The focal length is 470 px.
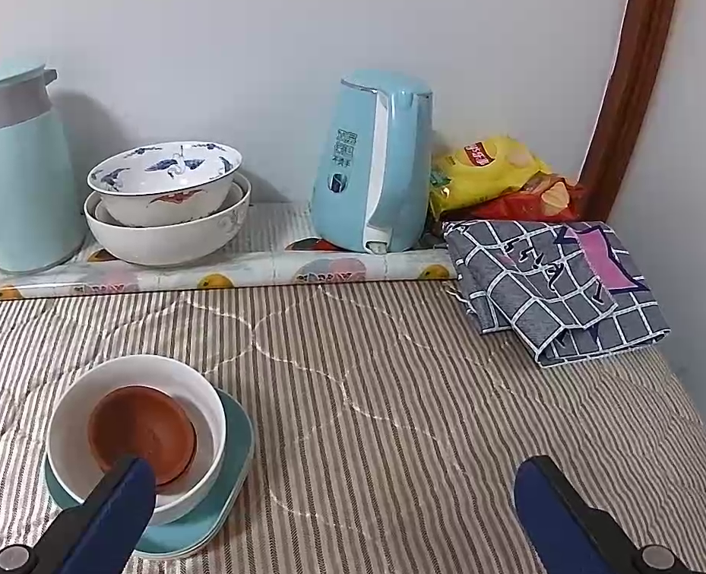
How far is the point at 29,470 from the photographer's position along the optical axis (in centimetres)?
28.9

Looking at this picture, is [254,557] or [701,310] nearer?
[254,557]

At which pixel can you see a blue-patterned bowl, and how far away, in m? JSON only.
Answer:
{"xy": [163, 174], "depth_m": 0.557}

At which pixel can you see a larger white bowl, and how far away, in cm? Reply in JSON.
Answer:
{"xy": [169, 242], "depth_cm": 44.2}

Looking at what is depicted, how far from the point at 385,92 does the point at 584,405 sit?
377 millimetres

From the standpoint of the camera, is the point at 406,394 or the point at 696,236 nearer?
the point at 406,394

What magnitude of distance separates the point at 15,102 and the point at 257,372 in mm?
390

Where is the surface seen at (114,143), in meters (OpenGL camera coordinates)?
(-0.315, 0.199, -0.547)

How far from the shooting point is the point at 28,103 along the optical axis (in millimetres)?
387

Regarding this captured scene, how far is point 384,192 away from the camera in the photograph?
1.504 ft

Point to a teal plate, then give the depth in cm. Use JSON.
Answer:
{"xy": [232, 463], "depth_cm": 29.2}

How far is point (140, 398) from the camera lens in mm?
288

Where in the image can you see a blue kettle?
(374, 160)

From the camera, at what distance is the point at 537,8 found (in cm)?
56.2

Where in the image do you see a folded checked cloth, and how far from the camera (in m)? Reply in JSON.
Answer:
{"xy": [555, 290], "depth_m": 0.512}

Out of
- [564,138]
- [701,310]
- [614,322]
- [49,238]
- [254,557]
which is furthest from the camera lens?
[564,138]

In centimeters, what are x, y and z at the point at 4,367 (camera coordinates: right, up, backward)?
(-34.3, -7.1, -36.2)

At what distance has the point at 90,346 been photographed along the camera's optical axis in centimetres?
40.3

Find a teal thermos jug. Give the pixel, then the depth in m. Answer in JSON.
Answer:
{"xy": [20, 174], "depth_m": 0.407}

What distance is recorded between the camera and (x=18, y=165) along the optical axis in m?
0.401

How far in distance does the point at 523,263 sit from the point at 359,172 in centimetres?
21.4

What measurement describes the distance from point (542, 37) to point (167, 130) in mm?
555

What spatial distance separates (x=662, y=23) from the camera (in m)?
0.531
